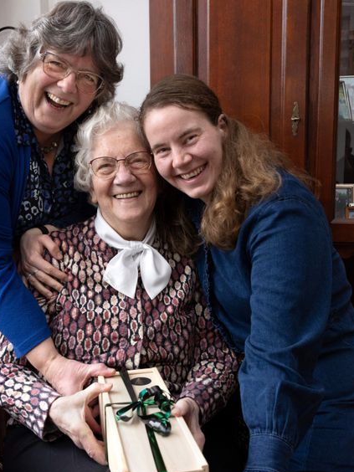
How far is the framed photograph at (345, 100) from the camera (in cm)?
193.9
